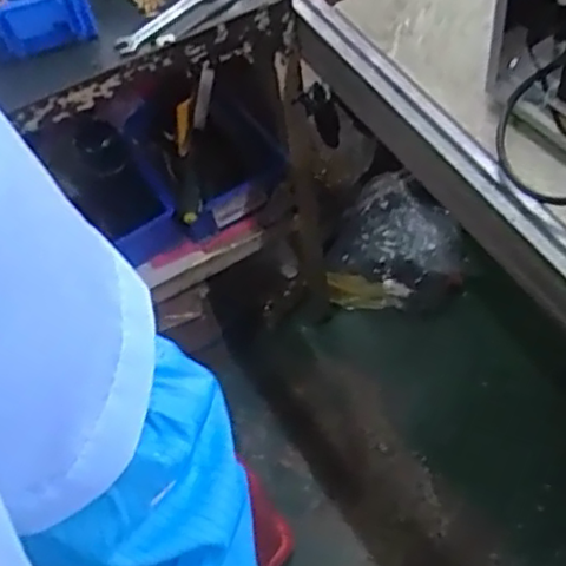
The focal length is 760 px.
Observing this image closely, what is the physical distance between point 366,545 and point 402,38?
0.83 meters

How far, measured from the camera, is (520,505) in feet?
4.15

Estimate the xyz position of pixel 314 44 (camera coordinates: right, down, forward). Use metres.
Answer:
(0.044, -0.304, 0.999)

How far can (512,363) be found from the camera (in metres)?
1.40

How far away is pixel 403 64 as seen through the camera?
926mm

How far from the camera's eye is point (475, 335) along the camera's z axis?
4.749 ft

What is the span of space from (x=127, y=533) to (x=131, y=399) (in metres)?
0.05

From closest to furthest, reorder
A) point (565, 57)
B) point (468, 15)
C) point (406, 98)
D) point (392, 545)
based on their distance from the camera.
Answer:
point (565, 57) → point (406, 98) → point (468, 15) → point (392, 545)

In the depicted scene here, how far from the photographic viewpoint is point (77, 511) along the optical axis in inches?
10.56

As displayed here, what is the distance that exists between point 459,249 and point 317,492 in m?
0.55

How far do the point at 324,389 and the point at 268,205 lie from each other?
1.320ft

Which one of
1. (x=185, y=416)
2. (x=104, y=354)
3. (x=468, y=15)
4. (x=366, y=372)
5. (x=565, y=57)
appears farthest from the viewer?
(x=366, y=372)

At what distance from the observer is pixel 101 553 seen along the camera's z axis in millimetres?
272

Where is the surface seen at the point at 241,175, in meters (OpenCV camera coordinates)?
(-0.068, -0.184, 1.351)

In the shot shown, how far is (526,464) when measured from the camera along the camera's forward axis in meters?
1.30

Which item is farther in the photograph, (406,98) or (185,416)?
(406,98)

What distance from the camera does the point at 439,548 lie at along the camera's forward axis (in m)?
1.25

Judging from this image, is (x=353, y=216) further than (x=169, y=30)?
Yes

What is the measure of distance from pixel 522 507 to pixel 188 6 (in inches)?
37.41

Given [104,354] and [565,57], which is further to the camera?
[565,57]

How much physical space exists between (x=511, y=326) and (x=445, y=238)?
22.1 cm

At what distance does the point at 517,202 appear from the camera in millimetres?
766

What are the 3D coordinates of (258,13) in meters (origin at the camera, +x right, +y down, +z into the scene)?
(-0.026, -0.337, 0.992)
